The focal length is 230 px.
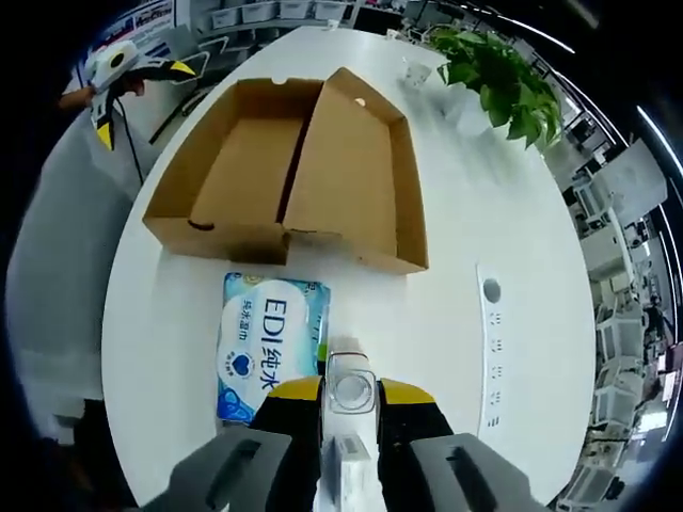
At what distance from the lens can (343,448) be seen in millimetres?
169

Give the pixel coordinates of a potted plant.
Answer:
(496,75)

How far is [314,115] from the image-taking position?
218 millimetres

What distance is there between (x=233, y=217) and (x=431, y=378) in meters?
0.321

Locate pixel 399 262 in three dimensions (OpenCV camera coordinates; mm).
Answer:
(47, -11, 223)

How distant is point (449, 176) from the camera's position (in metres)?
0.366

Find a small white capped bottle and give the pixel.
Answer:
(349, 389)

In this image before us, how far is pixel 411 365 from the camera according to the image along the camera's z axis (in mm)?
247

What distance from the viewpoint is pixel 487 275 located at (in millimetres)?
315

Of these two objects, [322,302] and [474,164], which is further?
[474,164]

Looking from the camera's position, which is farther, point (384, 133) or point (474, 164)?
point (474, 164)

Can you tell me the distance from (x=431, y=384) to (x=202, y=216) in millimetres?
365

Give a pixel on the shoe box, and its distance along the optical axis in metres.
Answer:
[288, 171], 0.289 metres

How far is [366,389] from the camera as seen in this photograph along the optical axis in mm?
111

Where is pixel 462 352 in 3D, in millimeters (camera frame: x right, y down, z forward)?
(149, 106, 266)

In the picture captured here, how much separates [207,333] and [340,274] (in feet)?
0.558

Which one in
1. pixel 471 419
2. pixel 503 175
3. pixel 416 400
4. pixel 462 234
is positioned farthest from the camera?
pixel 503 175

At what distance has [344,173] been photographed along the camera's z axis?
0.758ft

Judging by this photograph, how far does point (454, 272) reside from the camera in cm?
30.0

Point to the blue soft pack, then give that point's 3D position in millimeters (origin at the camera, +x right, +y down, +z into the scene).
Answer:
[267, 341], at (-66, 52, 160)

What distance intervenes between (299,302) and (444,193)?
306mm
